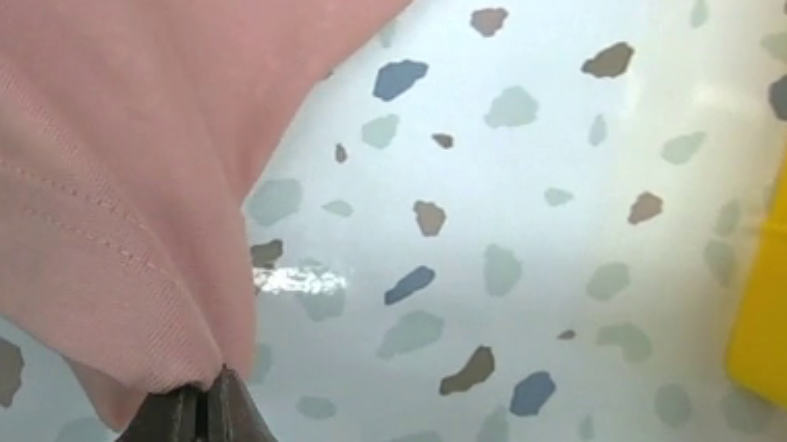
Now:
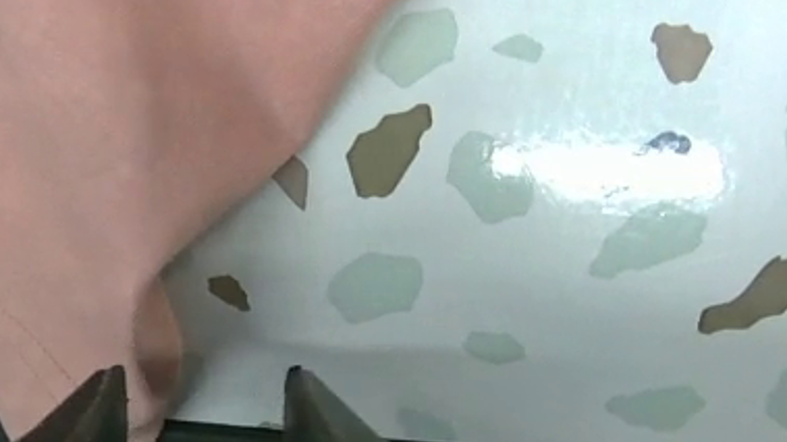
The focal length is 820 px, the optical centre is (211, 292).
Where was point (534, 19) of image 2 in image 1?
[347, 191]
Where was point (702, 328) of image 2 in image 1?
[441, 392]
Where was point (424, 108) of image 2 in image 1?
[278, 242]
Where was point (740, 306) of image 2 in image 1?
[461, 377]
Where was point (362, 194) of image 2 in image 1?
hidden
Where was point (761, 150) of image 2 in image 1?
[472, 279]
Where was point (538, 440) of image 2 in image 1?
out of view
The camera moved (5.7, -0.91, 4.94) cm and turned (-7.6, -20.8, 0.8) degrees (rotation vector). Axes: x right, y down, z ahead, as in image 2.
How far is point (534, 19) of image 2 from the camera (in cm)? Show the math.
Same point in image 1: (347, 191)
Lens distortion: small
Corrected for the turn = (347, 191) rotated by (7.6, 20.8, -0.8) degrees = (696, 49)
Parallax in x = 696 − 534 = 162 px
Pixels from centre = 696 − 211 = 485 px
Depth = (focal length × move right − pixels from centre × move ahead) / parallax = (820 × 5.7 − 485 × 4.94) / 162 = (4674 − 2395.9) / 162 = 2278.1 / 162 = 14.1 cm
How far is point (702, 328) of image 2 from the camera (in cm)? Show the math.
Same point in image 1: (441, 392)
Lens distortion: small
Corrected for the turn = (441, 392) rotated by (7.6, 20.8, -0.8) degrees = (815, 284)
Parallax in x = 815 − 702 = 113 px
Pixels from centre = 815 − 211 = 604 px
Depth = (focal length × move right − pixels from centre × move ahead) / parallax = (820 × 5.7 − 604 × 4.94) / 113 = (4674 − 2983.76) / 113 = 1690.24 / 113 = 15.0 cm
